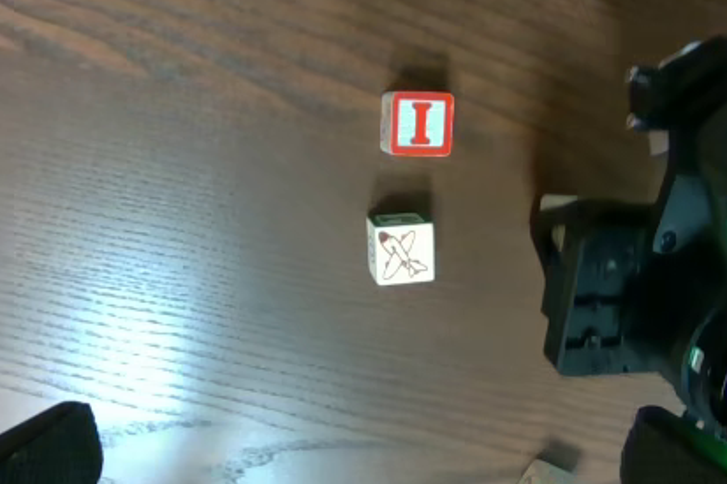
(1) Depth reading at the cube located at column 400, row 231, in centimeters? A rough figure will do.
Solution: The depth is 28 centimetres.
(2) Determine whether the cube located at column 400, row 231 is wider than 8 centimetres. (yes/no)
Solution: No
